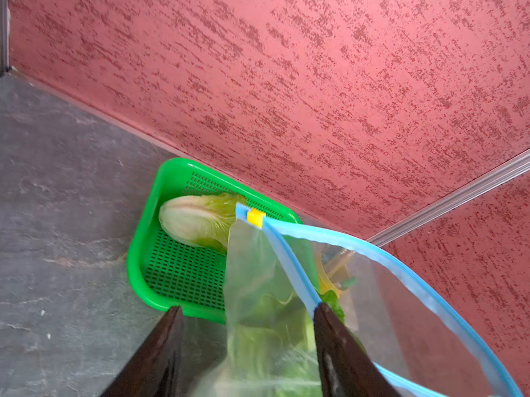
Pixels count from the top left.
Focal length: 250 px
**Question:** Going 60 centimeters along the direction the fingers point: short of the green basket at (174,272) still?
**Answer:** No.

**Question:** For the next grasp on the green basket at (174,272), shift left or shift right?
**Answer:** left

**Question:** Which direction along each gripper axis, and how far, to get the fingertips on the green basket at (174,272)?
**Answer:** Left 13.3 centimeters; down 25.5 centimeters; forward 26.1 centimeters.

